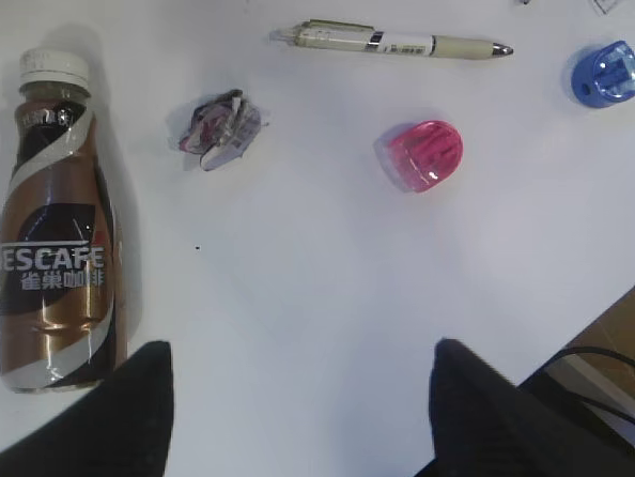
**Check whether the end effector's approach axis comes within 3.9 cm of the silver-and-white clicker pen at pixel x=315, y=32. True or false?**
false

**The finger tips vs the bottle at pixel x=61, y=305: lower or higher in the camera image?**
lower

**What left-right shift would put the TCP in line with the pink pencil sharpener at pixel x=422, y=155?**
7.4 cm to the right

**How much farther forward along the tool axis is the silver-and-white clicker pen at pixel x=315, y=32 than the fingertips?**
23.3 cm

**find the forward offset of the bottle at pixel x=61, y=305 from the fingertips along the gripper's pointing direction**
11.3 cm

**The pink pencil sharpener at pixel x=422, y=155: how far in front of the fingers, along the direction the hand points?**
21.3 cm

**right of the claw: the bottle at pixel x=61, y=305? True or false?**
false

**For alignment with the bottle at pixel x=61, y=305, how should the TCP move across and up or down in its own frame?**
10.9 cm to the left / 4.2 cm down

